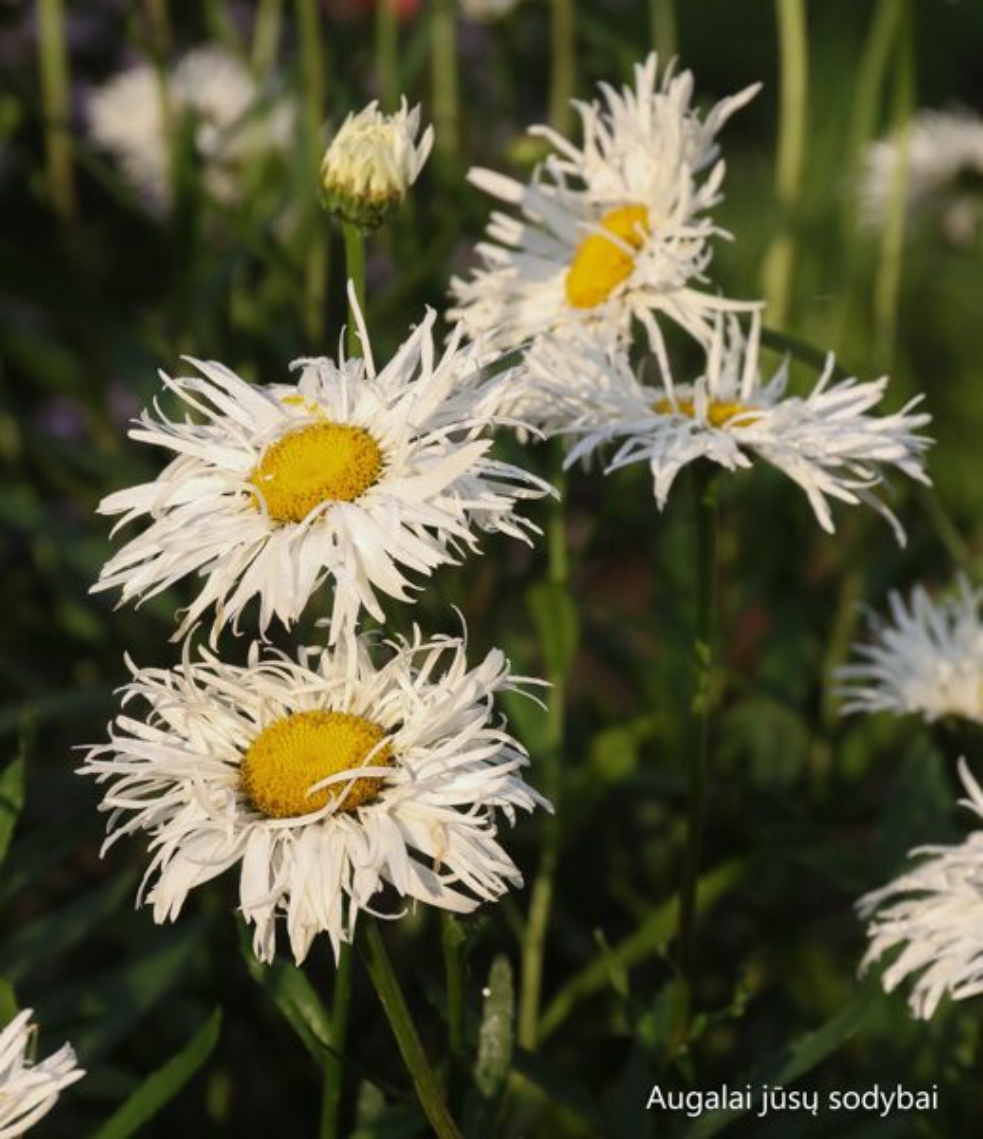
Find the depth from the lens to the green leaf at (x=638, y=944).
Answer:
65.9 cm
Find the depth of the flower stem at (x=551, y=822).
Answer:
64.9 cm
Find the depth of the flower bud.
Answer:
52.4 cm
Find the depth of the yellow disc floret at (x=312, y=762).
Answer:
47.5 cm
